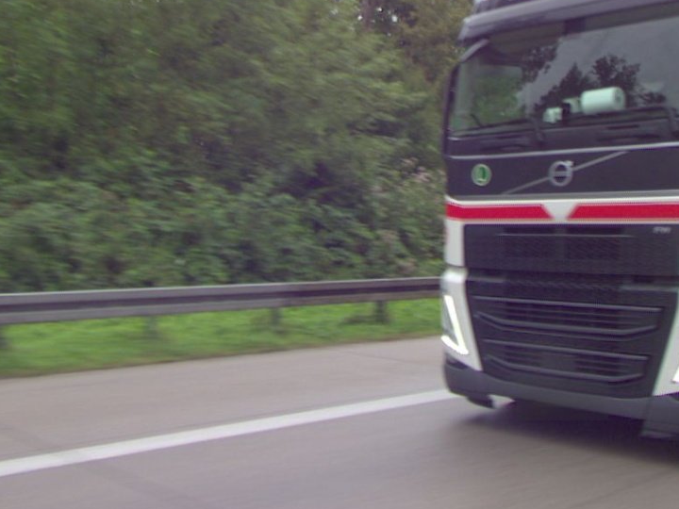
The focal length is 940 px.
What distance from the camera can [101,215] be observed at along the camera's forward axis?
54.7 ft

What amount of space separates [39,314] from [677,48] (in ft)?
21.6

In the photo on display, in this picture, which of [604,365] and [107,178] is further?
[107,178]

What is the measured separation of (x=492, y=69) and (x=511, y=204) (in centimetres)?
125

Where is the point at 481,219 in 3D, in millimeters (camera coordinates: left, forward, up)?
(-1098, 7466, 274)

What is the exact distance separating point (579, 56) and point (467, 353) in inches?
114

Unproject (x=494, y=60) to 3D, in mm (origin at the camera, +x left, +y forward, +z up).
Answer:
(-1251, 7747, 1525)

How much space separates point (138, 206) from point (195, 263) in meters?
1.55

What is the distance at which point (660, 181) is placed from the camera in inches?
249

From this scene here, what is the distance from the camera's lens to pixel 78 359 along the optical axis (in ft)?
31.9

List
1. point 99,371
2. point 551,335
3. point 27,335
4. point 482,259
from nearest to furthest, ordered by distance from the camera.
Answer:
point 551,335
point 482,259
point 99,371
point 27,335

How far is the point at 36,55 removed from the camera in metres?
17.3

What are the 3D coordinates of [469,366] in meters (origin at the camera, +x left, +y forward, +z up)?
(-1.01, 7.54, -0.84)

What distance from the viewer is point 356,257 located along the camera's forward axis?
1817 cm

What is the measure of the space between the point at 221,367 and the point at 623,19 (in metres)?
5.14

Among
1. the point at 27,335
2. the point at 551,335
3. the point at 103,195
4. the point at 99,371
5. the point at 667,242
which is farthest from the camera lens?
the point at 103,195

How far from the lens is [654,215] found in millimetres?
6394

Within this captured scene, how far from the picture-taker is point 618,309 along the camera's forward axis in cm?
655

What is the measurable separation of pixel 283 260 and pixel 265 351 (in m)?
5.87

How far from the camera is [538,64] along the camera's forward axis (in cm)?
840

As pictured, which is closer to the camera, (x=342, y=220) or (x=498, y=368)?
(x=498, y=368)

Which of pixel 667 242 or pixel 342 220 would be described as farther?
pixel 342 220

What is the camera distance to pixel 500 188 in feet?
23.9
